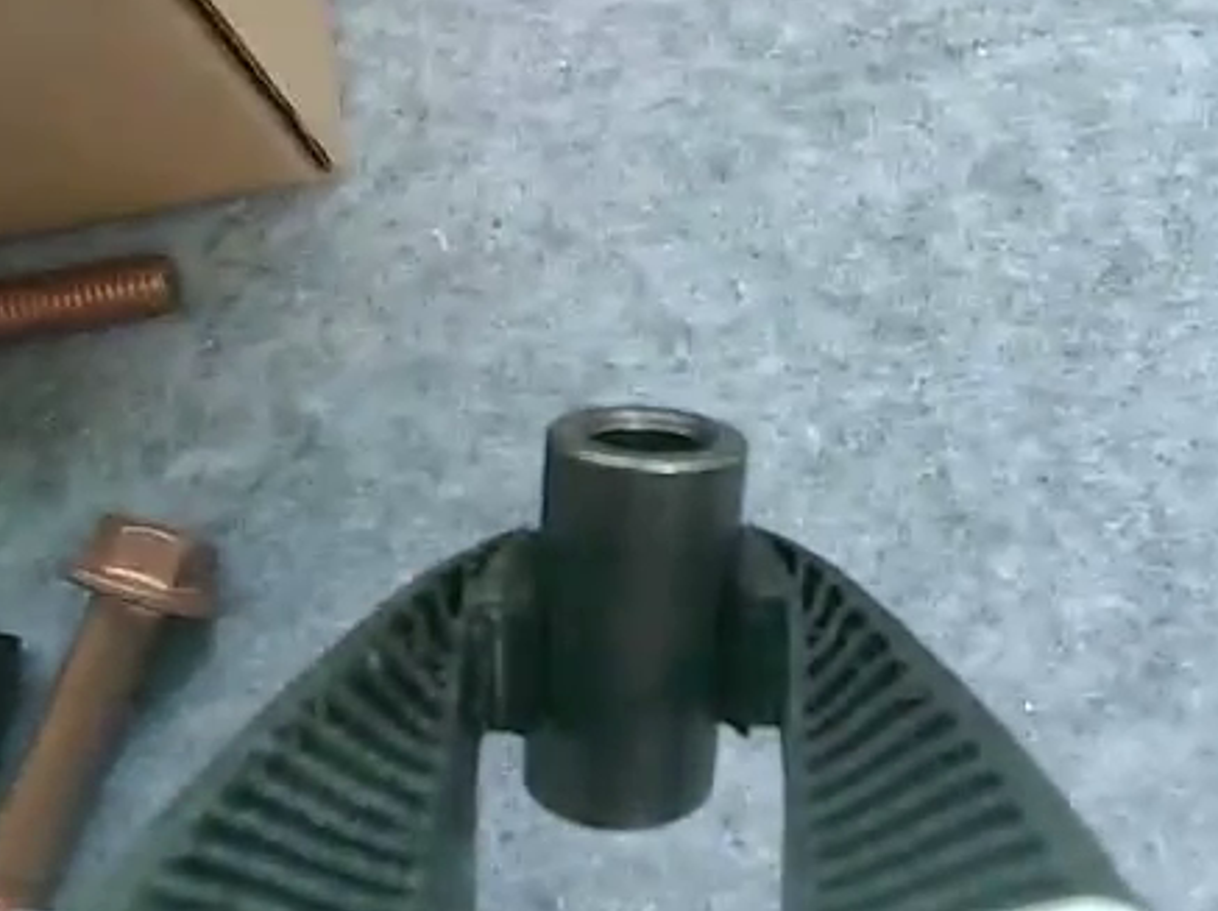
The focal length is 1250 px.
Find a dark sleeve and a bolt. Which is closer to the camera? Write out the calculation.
Dark sleeve: at (645, 608), depth ~ 11.4 cm
Bolt: at (87, 709), depth ~ 16.1 cm
Compare the depths: 11.4 < 16.1
Closer to the camera: dark sleeve
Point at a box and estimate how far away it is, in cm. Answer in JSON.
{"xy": [65, 93], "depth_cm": 15.6}
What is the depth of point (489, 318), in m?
0.185
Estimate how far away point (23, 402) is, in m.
0.185
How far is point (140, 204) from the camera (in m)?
0.187
